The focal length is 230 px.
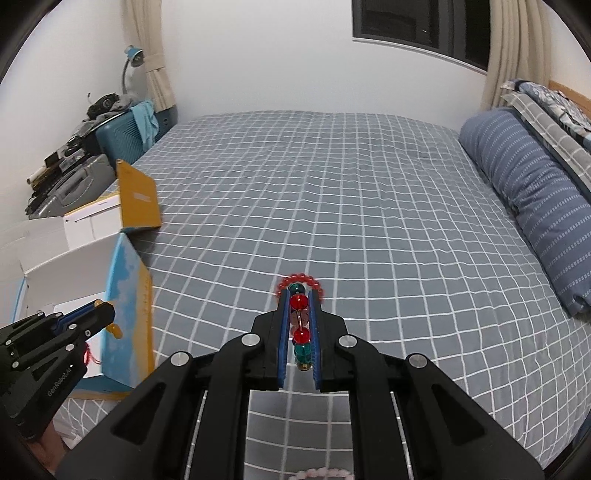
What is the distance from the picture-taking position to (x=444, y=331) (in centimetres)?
27.1

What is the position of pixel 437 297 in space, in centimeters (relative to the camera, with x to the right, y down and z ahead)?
(22.2, 9.3, 31.7)

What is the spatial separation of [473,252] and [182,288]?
0.58m

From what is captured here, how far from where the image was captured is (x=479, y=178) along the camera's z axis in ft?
2.11

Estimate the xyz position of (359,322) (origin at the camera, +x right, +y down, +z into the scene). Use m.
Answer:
(0.082, 0.116, 0.300)

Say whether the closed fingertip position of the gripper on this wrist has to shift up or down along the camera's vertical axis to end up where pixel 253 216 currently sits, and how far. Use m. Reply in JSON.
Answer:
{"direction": "up", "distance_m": 0.089}

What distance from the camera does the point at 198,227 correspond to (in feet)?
1.53

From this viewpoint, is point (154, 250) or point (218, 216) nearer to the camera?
point (154, 250)

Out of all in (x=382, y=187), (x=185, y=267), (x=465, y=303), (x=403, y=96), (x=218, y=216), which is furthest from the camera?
(x=403, y=96)

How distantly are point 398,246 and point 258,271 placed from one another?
0.27 meters

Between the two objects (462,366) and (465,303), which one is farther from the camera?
(465,303)

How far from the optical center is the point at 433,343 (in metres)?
0.26

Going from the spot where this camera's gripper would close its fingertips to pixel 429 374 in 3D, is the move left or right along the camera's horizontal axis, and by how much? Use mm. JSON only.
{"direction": "right", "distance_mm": 41}

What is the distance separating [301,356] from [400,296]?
0.858 ft

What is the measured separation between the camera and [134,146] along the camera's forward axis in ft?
2.62

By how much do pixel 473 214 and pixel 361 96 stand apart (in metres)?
0.74

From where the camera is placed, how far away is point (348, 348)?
0.07 metres

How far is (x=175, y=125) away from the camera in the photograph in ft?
3.29

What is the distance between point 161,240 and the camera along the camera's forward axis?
1.431 feet

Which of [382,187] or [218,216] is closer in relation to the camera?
[218,216]

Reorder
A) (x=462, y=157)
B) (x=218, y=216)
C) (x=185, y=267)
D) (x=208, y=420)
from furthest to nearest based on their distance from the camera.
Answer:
1. (x=462, y=157)
2. (x=218, y=216)
3. (x=185, y=267)
4. (x=208, y=420)

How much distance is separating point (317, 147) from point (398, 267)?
0.56 m

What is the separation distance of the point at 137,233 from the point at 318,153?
0.60 m

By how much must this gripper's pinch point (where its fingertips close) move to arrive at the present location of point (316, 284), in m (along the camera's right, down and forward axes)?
(0.022, 0.032, 0.218)

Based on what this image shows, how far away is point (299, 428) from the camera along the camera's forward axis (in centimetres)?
19.7

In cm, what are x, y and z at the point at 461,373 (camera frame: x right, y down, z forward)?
(22.3, 18.7, 21.9)

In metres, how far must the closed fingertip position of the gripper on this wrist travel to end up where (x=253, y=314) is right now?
0.21
